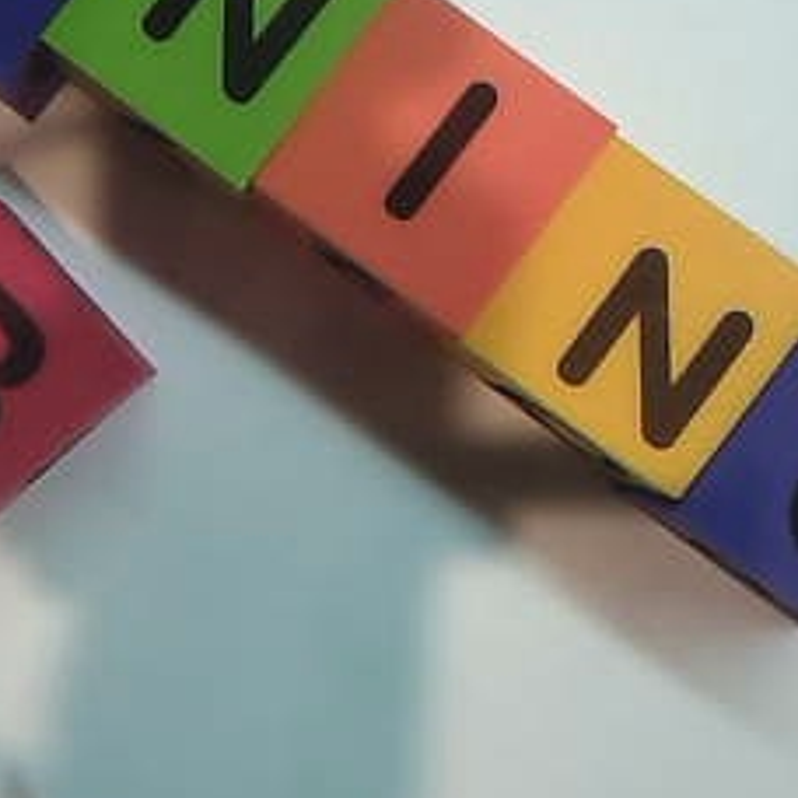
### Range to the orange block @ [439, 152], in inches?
Approximately 11.9 inches

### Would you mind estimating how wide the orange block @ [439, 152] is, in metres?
Approximately 0.049 metres

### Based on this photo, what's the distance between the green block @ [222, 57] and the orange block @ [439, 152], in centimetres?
Approximately 4.5 centimetres

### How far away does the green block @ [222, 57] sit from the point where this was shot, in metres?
Approximately 0.304 metres

